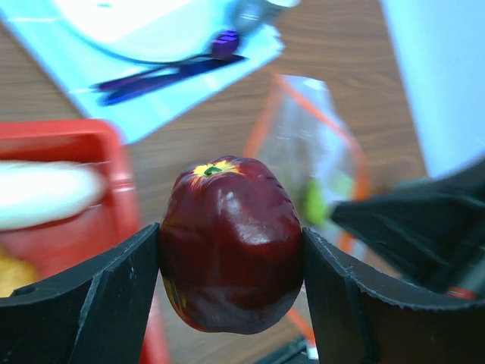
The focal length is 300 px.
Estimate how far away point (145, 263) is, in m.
0.12
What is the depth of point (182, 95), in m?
0.37
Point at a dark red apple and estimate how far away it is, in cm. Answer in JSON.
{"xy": [230, 242], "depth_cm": 11.3}
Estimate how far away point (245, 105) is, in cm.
42.0
